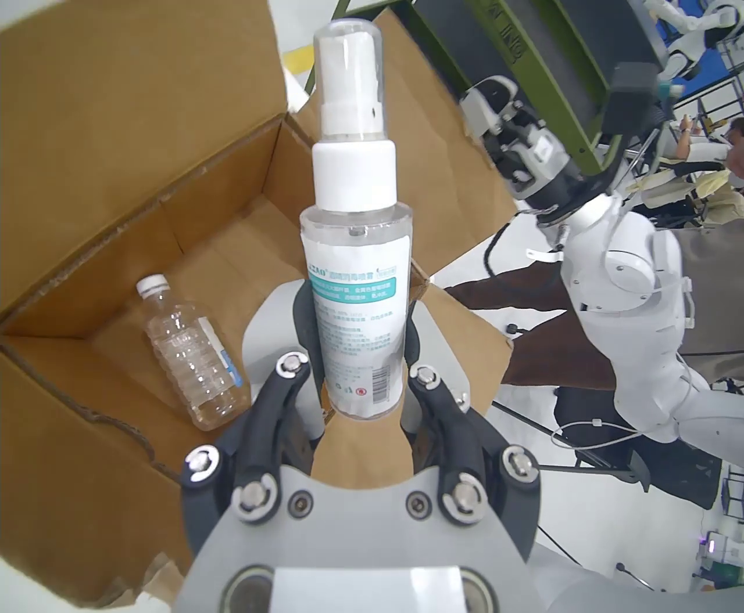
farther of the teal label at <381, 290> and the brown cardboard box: The brown cardboard box
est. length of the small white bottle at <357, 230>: 6 inches
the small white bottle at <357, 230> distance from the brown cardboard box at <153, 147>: 8 inches
